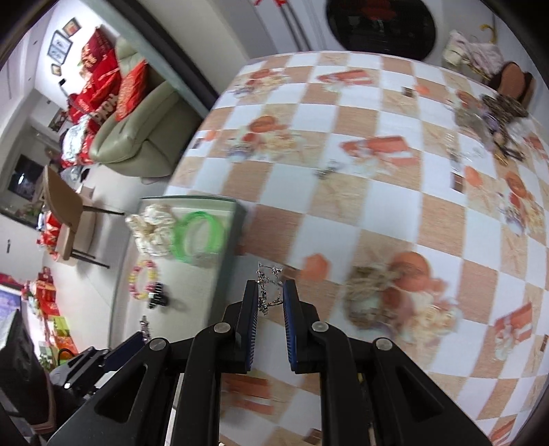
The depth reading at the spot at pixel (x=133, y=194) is 1429 mm.
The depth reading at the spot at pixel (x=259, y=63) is 389 mm.
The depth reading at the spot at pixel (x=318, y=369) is 65 mm.
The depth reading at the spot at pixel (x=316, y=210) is 242 mm.
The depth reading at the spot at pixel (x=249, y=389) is 204 mm.
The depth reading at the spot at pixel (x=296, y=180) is 263 mm.
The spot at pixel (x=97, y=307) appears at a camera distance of 1266 mm.
